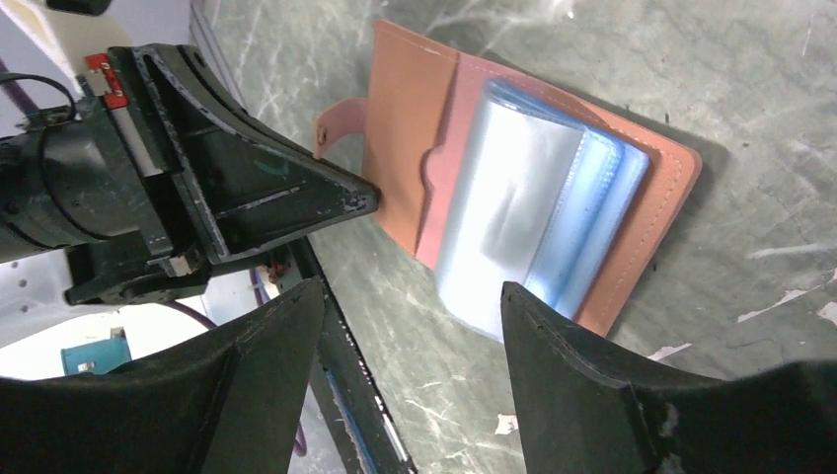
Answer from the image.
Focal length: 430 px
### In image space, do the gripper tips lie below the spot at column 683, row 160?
Yes

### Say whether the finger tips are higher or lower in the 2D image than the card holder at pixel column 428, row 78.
Lower

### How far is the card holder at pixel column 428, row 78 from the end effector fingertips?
Approximately 9.4 cm

